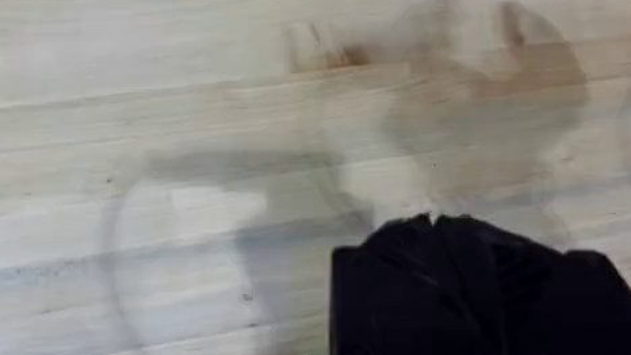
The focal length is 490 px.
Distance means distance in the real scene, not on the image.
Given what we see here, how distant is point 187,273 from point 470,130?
0.304 meters

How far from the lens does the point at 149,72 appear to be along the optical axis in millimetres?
447

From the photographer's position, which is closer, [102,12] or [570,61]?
[102,12]

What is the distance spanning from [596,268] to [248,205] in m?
0.338

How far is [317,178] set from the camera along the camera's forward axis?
1.530 feet

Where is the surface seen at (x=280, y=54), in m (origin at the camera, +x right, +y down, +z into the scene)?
(-0.032, -0.114, 0.464)

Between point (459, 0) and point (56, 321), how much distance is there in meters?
0.480

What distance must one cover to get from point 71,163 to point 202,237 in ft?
0.430

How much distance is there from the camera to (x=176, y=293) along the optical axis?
446 mm

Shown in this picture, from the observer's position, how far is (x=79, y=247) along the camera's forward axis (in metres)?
0.435

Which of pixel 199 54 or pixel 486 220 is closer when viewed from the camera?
pixel 199 54

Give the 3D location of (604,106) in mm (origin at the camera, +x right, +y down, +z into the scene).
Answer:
(300, -74, 511)

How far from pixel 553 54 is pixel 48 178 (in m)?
0.497

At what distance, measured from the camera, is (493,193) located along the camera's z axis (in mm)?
491

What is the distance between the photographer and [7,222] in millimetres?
427

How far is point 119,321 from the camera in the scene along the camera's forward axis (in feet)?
1.439

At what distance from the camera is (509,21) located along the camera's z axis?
497 millimetres

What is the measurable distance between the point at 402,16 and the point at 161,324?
36.7 cm

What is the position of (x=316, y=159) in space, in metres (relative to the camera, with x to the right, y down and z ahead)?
(0.001, -0.017, 0.467)

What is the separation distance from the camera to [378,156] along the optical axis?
475 mm
